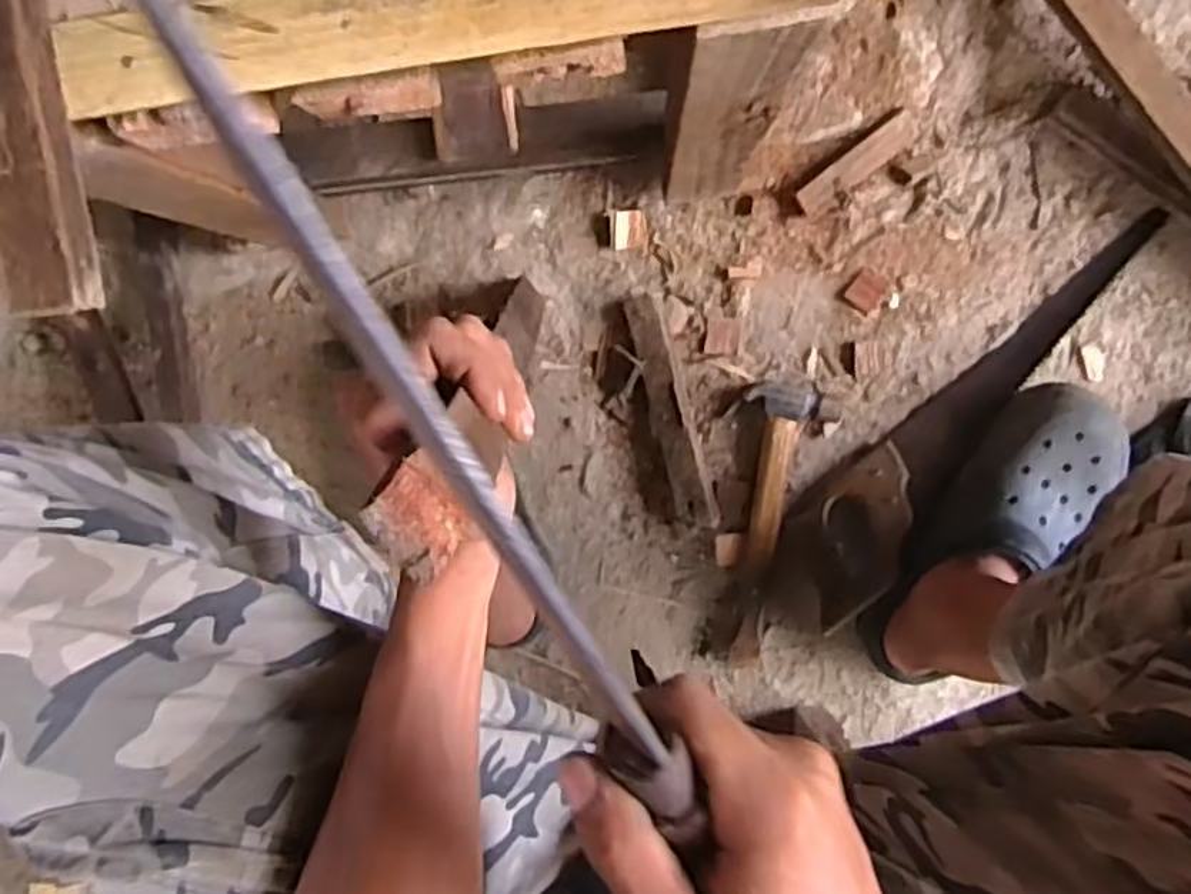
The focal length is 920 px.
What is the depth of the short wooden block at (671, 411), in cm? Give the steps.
Endpoints: (637, 292), (701, 529)
True span ≈ 21.0 cm
Span in pixels = sqrt((701 - 637)^2 + (529 - 292)^2) = 245 px
Depth = focal length * true span / span in pixels = 920 * 21.0 / 245 = 78.9 cm
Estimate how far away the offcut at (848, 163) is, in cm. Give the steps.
Endpoints: (801, 210), (914, 118)
True span ≈ 12.0 cm
Span in pixels = sqrt((914 - 801)^2 + (210 - 118)^2) = 146 px
Depth = focal length * true span / span in pixels = 920 * 12.0 / 146 = 75.6 cm
